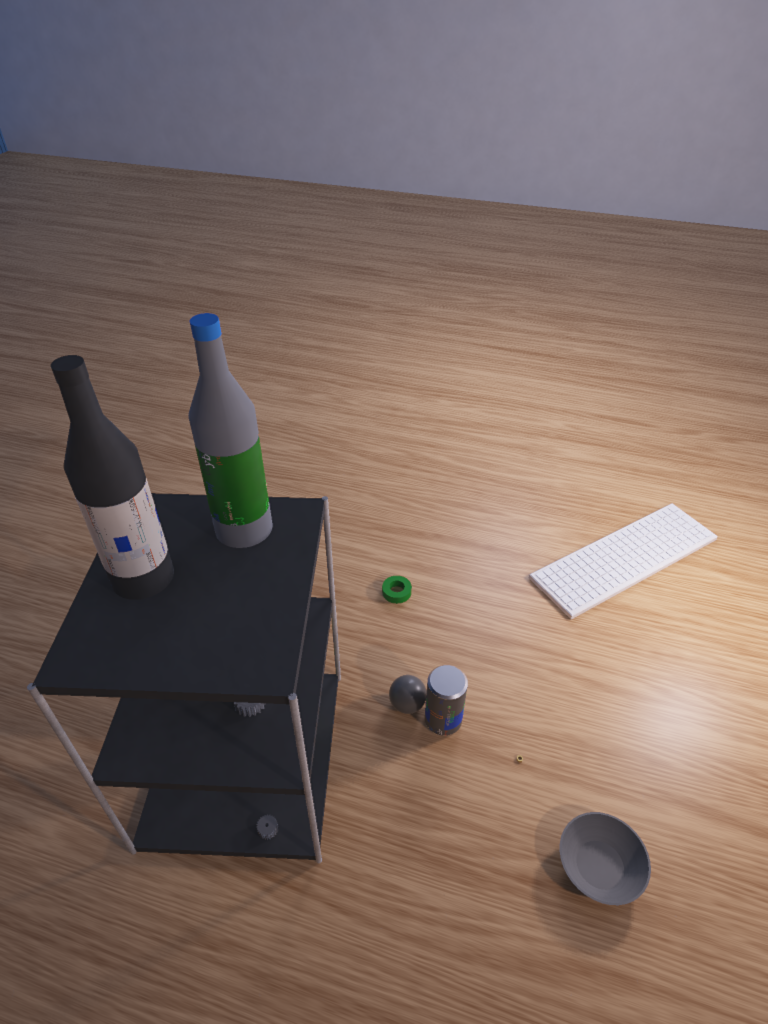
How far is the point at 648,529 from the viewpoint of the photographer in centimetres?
153.0

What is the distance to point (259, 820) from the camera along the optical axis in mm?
1037

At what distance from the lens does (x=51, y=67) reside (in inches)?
133.33

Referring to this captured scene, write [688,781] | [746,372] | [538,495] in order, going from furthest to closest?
1. [746,372]
2. [538,495]
3. [688,781]

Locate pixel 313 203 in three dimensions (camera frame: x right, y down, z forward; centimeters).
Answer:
(-32.6, -142.5, 314.7)

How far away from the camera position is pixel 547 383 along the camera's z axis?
2.01 meters

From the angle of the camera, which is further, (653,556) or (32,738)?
(653,556)

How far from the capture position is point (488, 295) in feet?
8.01

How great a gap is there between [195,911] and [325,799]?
23.9 cm

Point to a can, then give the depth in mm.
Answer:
[445, 699], 1096 mm

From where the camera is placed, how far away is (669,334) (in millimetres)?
2231

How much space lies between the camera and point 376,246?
2772 mm

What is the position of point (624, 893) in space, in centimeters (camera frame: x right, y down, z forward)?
(34.6, 54.8, 97.9)

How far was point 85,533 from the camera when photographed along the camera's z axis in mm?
1542

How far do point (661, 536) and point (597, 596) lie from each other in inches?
9.87

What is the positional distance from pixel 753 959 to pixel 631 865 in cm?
18.2

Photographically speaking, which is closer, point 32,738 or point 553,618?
point 32,738

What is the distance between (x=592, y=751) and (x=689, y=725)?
0.19 m
